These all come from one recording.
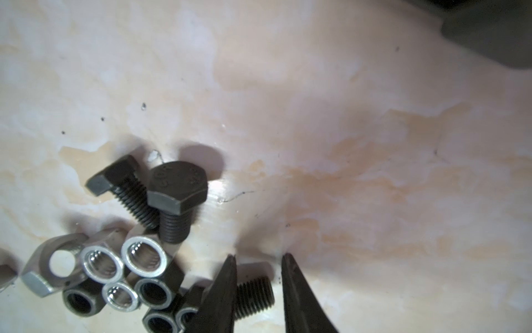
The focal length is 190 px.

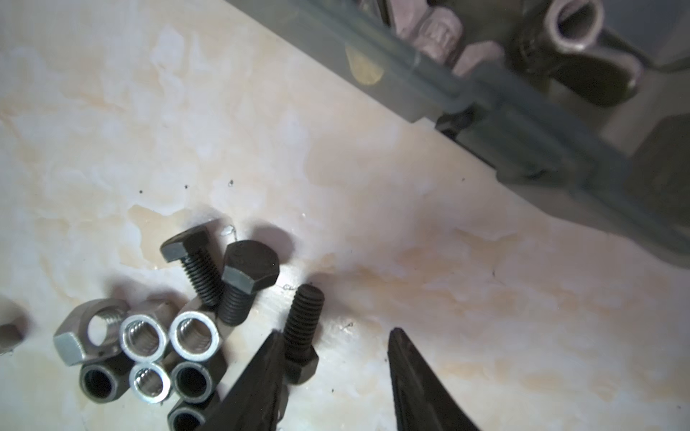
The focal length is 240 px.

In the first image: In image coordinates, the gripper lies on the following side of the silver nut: right.
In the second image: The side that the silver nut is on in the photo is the left.
